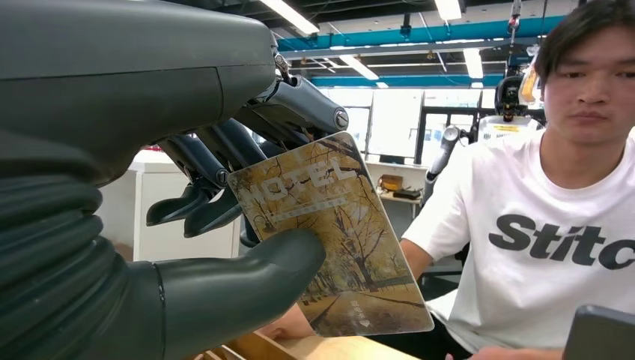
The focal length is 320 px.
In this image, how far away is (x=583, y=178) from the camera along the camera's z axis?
1.901ft

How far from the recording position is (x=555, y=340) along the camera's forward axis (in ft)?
1.993
